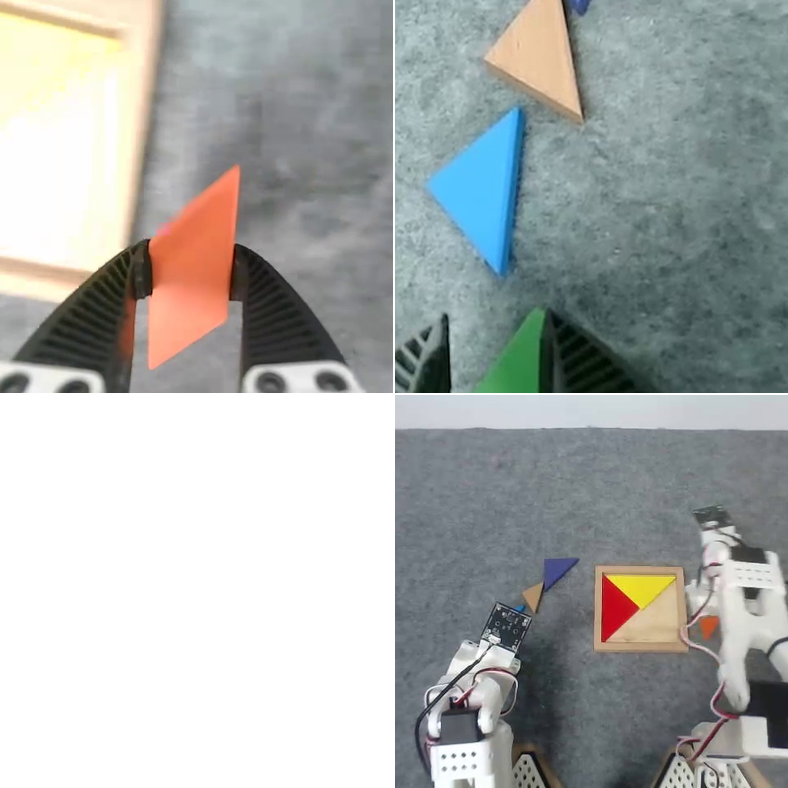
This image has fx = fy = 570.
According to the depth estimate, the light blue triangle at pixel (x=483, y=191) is 158 mm from the camera.
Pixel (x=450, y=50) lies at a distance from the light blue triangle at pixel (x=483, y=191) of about 52 mm.
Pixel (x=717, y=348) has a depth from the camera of 142 mm.
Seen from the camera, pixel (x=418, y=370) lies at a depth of 101 mm.
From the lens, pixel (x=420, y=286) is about 160 mm away.
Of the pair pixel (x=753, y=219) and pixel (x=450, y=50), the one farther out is pixel (x=450, y=50).
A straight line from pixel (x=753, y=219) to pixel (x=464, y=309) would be 79 mm long.
